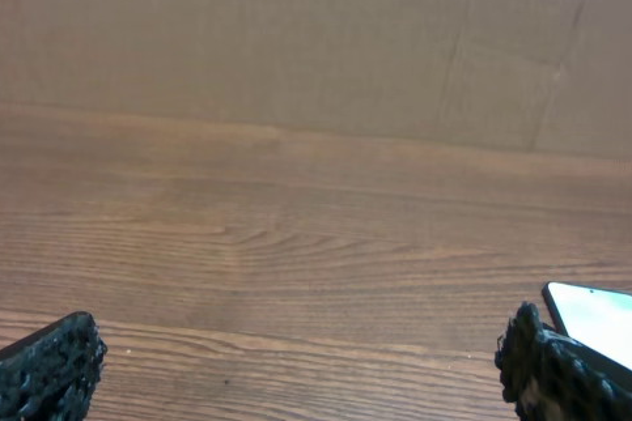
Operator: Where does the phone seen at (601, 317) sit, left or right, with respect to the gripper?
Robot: Right
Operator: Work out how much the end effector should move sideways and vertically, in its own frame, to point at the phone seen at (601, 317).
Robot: Right by 22.6 centimeters, then down by 16.2 centimeters
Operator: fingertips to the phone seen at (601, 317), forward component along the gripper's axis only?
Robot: 17.8 centimeters
